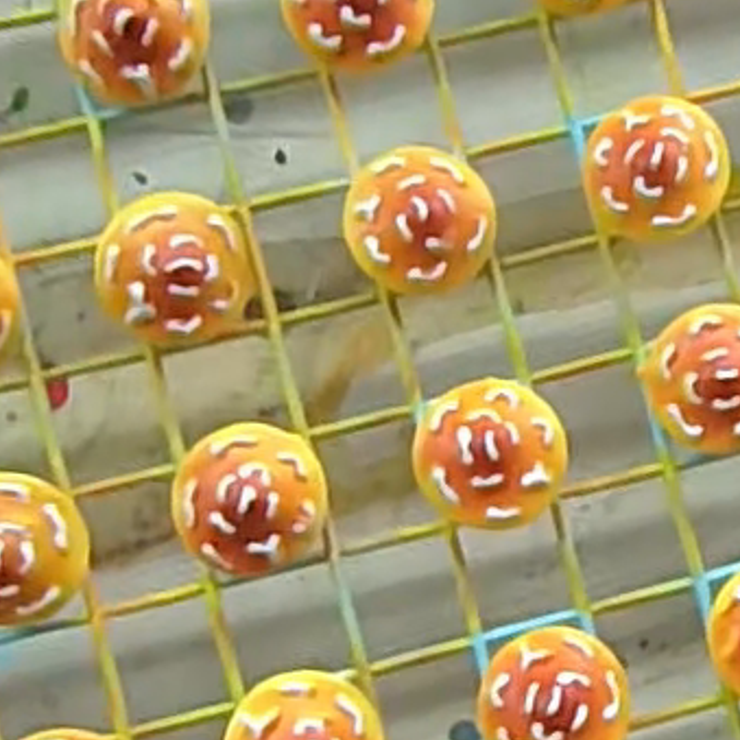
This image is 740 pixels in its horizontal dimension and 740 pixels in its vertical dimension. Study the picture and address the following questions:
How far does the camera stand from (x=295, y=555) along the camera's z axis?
177mm

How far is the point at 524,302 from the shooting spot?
0.702ft

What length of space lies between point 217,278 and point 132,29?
0.034 meters

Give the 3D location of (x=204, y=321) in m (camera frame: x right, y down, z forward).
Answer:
(-0.022, -0.006, 0.181)

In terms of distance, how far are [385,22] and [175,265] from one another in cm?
4.3

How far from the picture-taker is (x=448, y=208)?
17.7cm

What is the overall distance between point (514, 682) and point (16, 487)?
0.226 feet

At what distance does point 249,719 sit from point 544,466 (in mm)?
50

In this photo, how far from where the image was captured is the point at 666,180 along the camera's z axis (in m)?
0.176

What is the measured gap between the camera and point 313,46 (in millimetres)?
183

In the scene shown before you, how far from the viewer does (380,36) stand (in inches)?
7.16

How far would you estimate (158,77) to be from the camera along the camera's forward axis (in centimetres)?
18.4

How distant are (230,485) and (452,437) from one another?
0.097 feet

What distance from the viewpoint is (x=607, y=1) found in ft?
0.602

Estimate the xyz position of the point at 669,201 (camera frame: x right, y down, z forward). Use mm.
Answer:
(40, -23, 177)

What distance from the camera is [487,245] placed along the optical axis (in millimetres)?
180

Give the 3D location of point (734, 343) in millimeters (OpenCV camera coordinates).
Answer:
(49, -4, 174)
